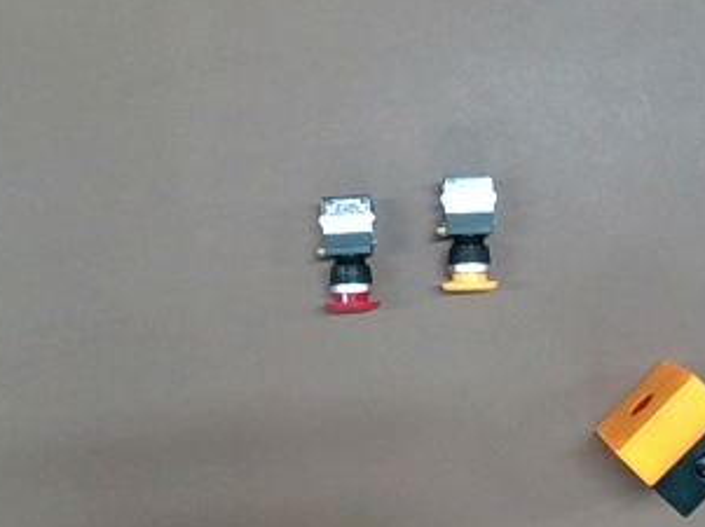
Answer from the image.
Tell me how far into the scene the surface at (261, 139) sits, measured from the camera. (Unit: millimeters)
649 millimeters
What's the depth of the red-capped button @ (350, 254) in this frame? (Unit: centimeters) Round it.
62 centimeters
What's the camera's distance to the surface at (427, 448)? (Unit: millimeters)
647 millimeters
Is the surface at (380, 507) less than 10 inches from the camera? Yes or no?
no
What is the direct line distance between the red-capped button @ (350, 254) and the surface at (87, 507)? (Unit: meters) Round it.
0.27 meters
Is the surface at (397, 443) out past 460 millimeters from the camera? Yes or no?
yes
